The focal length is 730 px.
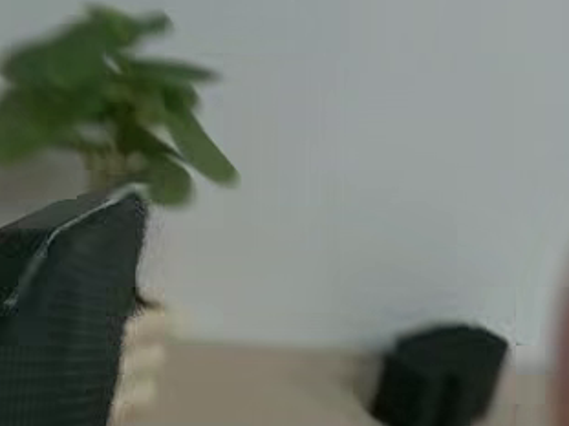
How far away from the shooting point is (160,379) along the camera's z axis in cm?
58.4

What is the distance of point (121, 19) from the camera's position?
468 mm

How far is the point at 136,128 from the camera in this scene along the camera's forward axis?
0.493 metres

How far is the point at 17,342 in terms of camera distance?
0.220 ft

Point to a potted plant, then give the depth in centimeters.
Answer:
(103,95), 46.6 centimeters

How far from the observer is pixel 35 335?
7.0 centimetres

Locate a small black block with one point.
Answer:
[438,377]

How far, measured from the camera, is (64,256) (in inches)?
3.02

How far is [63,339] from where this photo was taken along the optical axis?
7.6 centimetres
